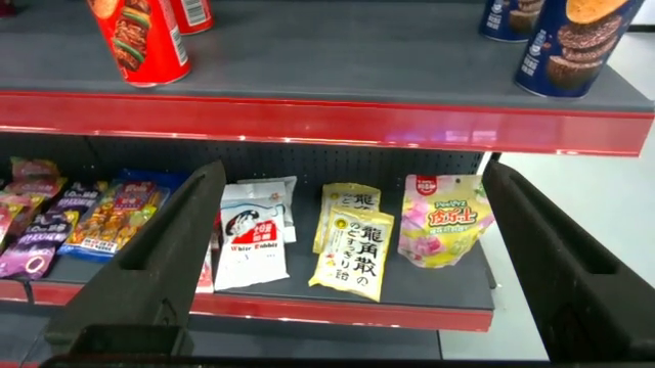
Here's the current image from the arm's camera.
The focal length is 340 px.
**Between point (490, 49) and point (503, 329), which is nearer the lens?**
Point (490, 49).

**Judge whether point (367, 263) lies more than 50 centimeters away from the camera. Write 1 for yes and 0 for no.**
1

**If I'm looking through this camera, how far away is point (60, 276)? Give it in cm. Round it.**
Approximately 66 centimeters.

**which one closer to camera, point (165, 276) or point (479, 60)?**
Point (165, 276).

